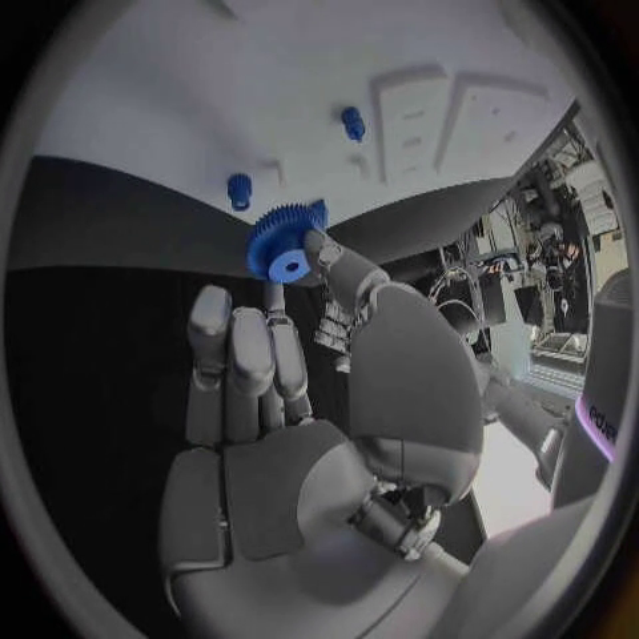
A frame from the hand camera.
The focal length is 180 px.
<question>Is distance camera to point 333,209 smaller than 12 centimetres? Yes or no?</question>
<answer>No.</answer>
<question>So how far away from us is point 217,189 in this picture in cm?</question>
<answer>13.1 centimetres.</answer>
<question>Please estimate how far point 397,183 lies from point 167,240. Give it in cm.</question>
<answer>28.7 centimetres.</answer>
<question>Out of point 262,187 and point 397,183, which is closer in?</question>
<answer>Point 262,187.</answer>
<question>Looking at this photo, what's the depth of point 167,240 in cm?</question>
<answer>17.0 centimetres.</answer>
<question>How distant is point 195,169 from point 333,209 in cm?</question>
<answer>16.9 centimetres.</answer>
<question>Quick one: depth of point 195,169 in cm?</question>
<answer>10.1 centimetres.</answer>
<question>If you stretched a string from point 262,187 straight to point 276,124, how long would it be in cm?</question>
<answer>6.1 centimetres.</answer>
